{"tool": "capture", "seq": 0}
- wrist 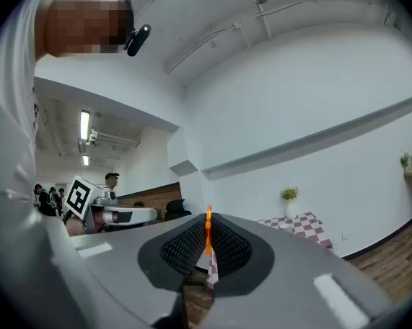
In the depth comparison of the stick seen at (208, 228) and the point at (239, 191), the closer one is the stick seen at (208, 228).
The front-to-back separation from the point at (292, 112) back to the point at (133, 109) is 6.5 inches.
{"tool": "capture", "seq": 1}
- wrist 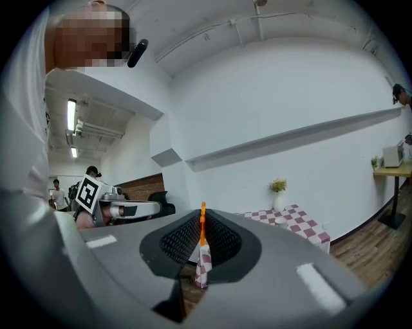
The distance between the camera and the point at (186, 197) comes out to 42.7 inches.
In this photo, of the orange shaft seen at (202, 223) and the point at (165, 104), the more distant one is the point at (165, 104).
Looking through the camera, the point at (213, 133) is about 39.7 inches away.
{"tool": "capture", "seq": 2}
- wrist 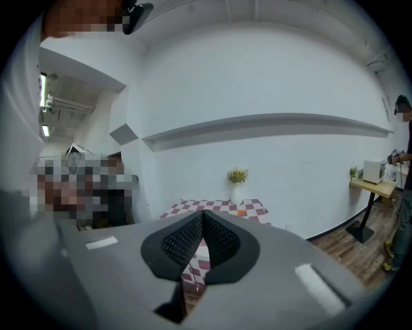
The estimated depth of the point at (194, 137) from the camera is 37.1 inches.
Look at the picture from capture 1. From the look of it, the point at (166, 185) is 48.7 inches from the camera.
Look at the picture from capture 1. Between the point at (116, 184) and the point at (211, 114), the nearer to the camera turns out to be the point at (211, 114).
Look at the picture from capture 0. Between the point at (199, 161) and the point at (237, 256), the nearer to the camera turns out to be the point at (237, 256).
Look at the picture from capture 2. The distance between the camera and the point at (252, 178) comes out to 33.1 inches.
